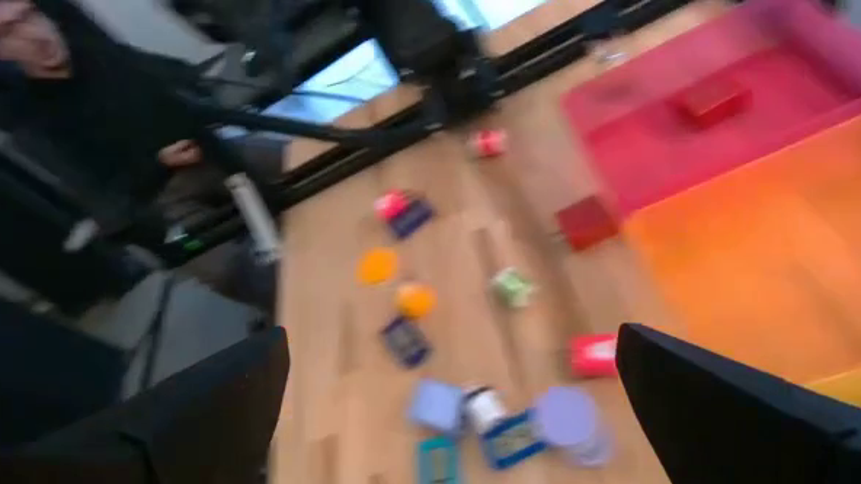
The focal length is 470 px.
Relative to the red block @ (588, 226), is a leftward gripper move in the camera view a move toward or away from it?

Away from.

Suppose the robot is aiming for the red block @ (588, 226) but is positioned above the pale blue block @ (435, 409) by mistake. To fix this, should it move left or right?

Right.

